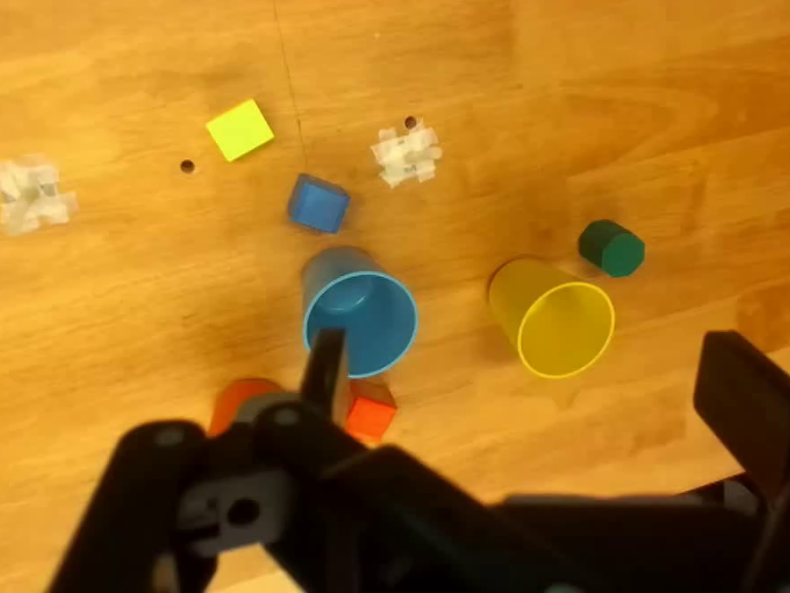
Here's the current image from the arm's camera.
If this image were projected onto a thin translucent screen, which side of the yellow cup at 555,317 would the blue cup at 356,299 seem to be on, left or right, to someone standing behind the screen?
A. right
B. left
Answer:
A. right
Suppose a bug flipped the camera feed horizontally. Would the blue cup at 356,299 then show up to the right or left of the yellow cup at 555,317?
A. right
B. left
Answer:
A. right
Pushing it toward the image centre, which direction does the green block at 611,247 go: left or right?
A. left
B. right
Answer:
A. left
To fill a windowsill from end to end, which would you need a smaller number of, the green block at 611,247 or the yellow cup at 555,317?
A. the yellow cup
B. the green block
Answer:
A. the yellow cup
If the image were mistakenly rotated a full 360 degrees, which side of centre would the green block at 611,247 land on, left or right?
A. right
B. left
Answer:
A. right
